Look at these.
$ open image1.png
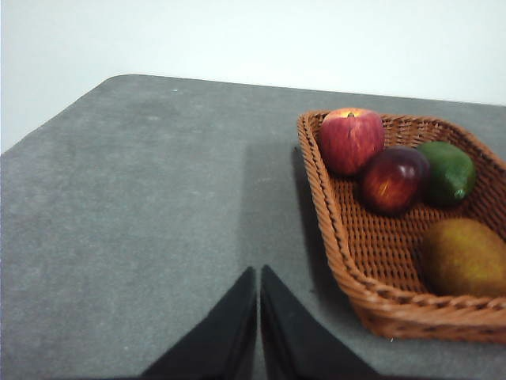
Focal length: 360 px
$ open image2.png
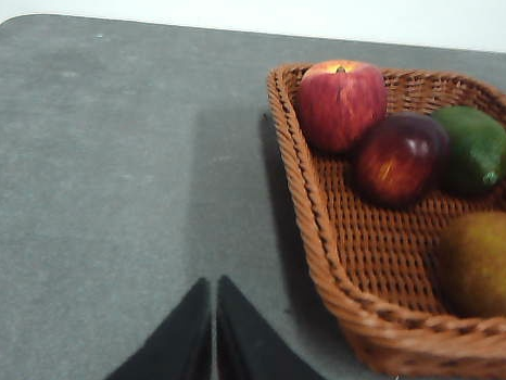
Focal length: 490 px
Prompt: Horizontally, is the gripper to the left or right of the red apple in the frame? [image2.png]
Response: left

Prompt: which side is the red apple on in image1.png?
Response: right

